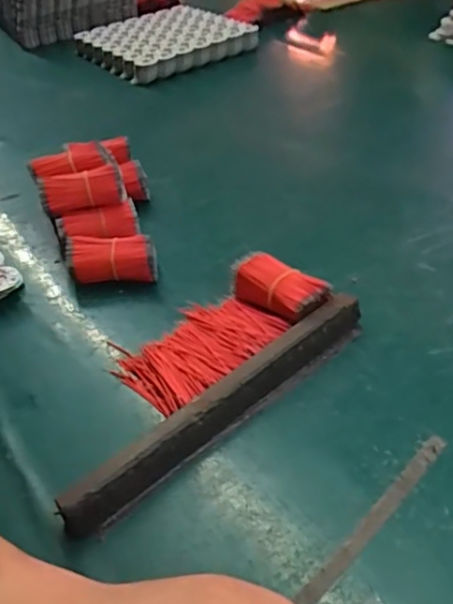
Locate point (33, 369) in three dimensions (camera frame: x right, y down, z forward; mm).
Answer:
(-137, 48, 416)

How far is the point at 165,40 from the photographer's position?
922 mm

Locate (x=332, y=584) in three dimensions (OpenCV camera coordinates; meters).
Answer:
(0.052, 0.137, 0.283)

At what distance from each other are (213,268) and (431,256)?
17.8 centimetres

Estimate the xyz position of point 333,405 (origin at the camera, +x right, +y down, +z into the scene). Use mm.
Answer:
(67, 64, 368)

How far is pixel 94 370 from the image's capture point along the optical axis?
1.345 ft

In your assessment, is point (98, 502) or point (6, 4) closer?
point (98, 502)

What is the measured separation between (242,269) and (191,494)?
0.175m

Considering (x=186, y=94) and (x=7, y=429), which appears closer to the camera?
(x=7, y=429)

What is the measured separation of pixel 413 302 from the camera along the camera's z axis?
1.443 feet

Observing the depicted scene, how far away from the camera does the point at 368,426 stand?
1.161ft

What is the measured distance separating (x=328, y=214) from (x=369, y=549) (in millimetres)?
337

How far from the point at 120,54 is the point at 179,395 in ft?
2.277

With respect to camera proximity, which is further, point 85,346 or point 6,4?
point 6,4

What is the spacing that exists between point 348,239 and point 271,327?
0.477 ft

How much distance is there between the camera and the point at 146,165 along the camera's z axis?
25.28 inches

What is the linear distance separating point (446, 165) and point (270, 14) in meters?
0.587

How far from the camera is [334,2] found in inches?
44.58

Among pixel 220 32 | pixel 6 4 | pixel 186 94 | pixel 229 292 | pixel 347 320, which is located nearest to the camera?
pixel 347 320

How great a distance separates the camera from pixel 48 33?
3.431 feet

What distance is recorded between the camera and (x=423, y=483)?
0.323 metres

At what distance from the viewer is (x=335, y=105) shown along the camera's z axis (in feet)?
2.628

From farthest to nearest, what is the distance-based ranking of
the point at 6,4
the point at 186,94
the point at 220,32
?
the point at 6,4 > the point at 220,32 > the point at 186,94
